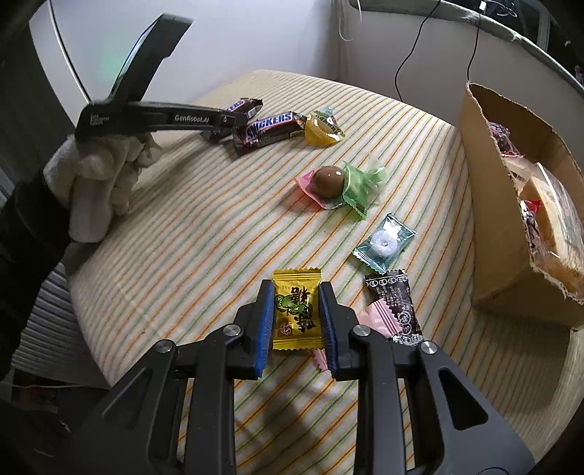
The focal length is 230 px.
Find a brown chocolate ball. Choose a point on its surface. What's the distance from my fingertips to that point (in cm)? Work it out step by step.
Where the fingertips would meet: pixel (295, 292), depth ≈ 12.9 cm
Brown chocolate ball: pixel (329, 181), depth ≈ 15.9 cm
Ahead = object depth − fingertip depth = 15.9 − 12.9 = 3.0 cm
Right of the fingertips ≈ 2.4 cm
Down from the fingertips ≈ -7.2 cm
Distance = √(ahead² + right² + down²) = √(3.0² + 2.4² + (-7.2)²) = 8.2 cm
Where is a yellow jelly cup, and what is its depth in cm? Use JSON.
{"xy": [321, 128], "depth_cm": 19.5}
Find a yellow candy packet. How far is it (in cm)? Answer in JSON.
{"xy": [296, 308], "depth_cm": 11.2}
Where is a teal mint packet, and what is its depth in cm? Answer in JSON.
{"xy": [385, 243], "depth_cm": 13.7}
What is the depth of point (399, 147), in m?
0.190
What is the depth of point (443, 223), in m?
0.144
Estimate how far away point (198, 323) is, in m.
0.125
